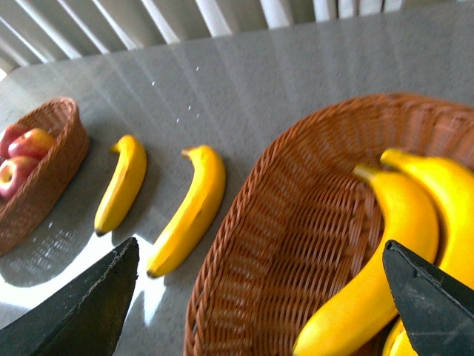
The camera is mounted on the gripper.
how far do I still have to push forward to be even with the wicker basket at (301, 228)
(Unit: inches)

About 6.7 in

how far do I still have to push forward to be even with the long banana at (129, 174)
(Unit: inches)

About 11.6 in

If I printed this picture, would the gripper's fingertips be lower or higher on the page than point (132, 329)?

Higher

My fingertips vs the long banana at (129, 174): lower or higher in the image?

Lower

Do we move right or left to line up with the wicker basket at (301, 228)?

Right

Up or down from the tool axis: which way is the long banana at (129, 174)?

Down

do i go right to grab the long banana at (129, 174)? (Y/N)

N

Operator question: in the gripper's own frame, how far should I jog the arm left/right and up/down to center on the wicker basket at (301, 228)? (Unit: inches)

2.4 in to the right and 5.1 in down

